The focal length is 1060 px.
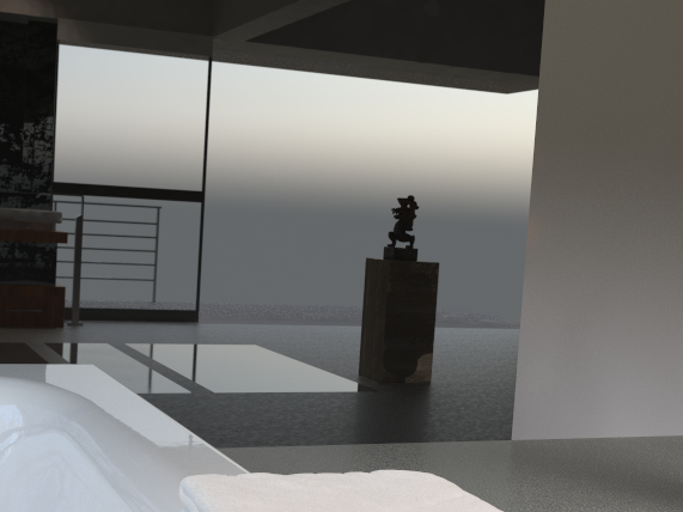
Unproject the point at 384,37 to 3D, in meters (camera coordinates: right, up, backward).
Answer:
(0.17, 0.86, -4.26)

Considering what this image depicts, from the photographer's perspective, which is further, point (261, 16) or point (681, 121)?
point (681, 121)

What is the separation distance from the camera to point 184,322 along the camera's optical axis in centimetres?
397

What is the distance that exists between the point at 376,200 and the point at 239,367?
0.87 meters

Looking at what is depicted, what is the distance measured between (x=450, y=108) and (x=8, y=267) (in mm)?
1886

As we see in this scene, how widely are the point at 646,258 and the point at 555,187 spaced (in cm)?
59

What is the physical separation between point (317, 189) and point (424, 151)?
50 cm

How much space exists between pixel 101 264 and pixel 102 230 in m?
0.13

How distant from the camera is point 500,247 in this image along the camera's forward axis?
14.9ft

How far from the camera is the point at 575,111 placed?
4675mm

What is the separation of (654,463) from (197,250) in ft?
6.67

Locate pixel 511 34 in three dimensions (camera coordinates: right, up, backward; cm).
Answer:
(70, 92, -452)

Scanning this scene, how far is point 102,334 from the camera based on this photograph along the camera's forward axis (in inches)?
151

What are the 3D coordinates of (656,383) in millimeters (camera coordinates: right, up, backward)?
(1430, -584, -4956)

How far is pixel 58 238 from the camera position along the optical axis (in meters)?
3.74

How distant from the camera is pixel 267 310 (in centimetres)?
411

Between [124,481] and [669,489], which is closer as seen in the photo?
[124,481]

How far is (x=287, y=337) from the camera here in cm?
415

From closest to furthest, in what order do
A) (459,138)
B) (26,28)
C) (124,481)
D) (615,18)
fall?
(124,481), (26,28), (459,138), (615,18)

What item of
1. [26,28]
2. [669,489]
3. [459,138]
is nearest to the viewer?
[26,28]

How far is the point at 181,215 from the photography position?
3940 millimetres

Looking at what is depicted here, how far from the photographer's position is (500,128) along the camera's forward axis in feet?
14.8

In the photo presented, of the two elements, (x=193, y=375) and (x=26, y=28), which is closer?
(x=26, y=28)
